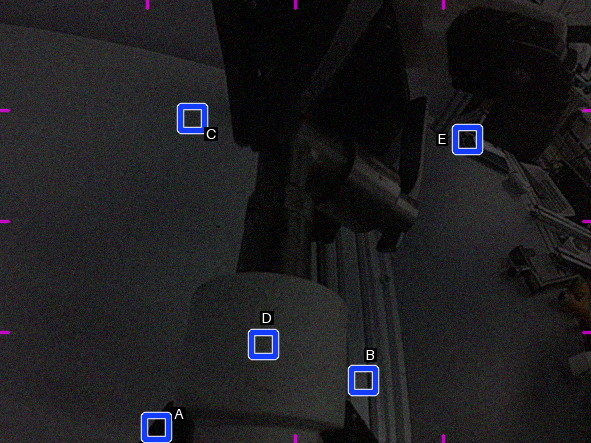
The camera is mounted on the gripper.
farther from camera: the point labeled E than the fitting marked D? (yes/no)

Yes

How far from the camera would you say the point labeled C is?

22.3 inches

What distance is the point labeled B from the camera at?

14.8 inches

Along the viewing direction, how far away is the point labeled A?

2.9 inches

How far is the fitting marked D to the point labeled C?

21.6 inches

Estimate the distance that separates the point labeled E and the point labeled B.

26.6 inches

